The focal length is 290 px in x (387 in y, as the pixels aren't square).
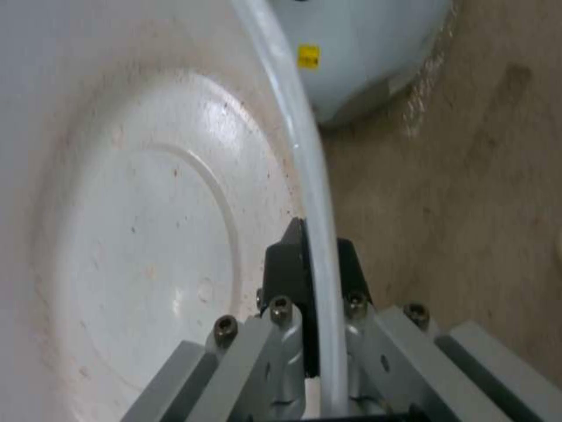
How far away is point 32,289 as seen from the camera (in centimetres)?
19.3

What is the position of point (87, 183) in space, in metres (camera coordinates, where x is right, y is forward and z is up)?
(-0.133, 0.196, 0.015)

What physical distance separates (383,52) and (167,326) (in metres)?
0.481

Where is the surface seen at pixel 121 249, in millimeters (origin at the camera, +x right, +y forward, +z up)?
(-109, 195, -19)

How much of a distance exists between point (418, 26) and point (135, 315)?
538 millimetres

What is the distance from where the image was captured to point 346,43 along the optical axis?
0.496m

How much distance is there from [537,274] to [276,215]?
740mm

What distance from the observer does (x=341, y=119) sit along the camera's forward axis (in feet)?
2.073

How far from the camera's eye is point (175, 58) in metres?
0.178

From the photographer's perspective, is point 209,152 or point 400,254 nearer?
point 209,152

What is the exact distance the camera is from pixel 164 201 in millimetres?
192

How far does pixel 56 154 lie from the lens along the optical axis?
18.9 cm

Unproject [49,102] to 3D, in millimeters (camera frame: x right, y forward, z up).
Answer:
(-144, 177, 51)

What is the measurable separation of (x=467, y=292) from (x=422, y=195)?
199 millimetres

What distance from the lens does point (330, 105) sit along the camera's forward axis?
0.567 metres

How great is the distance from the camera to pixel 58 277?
0.198 metres

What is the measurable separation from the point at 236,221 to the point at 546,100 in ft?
2.485

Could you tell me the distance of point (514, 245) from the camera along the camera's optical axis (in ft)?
2.089

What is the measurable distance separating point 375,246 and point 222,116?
593 millimetres

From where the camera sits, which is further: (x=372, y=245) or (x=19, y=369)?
(x=372, y=245)

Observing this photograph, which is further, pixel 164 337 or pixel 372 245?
pixel 372 245
